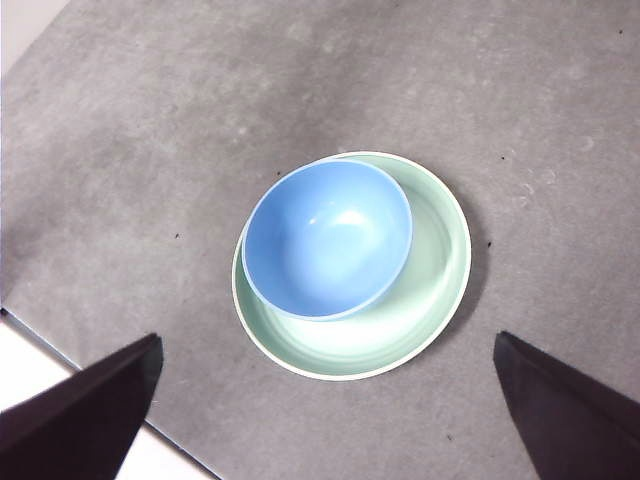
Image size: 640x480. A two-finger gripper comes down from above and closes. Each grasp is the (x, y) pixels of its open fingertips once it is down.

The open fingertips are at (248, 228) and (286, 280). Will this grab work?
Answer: No

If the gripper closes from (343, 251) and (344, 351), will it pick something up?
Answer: Yes

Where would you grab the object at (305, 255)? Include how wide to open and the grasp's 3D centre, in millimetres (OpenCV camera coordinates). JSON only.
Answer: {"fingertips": [[329, 358], [340, 248]], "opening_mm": 88, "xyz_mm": [5, 48, 349]}

